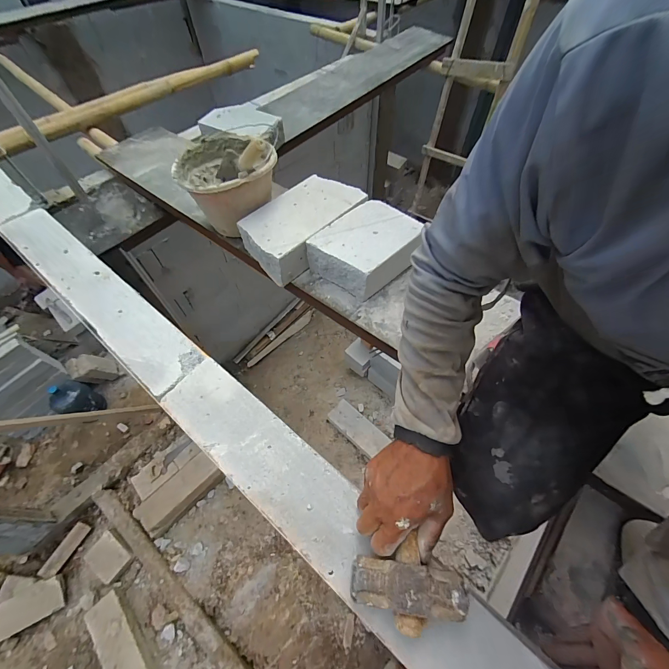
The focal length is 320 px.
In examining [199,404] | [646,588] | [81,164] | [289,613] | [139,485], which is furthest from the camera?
[139,485]

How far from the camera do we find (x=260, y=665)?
6.444 ft

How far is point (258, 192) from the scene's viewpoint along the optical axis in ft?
2.949

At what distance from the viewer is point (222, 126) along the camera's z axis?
136.9 centimetres

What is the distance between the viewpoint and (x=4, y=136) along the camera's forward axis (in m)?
1.343

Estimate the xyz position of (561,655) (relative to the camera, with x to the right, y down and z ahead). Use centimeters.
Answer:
(26.4, 37.2, 37.4)

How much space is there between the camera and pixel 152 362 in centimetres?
49.7

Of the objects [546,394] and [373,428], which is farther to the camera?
[373,428]

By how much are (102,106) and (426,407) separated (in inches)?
84.67

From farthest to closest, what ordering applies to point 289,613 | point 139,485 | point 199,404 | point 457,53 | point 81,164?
1. point 139,485
2. point 289,613
3. point 457,53
4. point 81,164
5. point 199,404

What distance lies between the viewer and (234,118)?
1396mm

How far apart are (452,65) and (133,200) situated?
186.3 cm

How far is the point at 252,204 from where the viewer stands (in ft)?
3.035

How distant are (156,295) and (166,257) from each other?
0.253 meters

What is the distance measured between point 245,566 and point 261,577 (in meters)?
0.129

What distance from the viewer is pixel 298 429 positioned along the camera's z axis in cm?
259.4

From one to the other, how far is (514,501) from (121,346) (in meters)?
0.584

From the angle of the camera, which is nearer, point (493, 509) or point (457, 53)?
point (493, 509)

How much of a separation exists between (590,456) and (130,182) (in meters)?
1.582

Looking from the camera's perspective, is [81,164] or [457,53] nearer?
[81,164]

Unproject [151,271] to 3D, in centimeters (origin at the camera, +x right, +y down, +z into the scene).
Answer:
(-106.5, -36.6, 187.5)

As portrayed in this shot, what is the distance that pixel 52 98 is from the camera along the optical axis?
1882 mm

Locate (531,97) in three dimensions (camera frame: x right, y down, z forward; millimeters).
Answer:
(113, -136, 183)
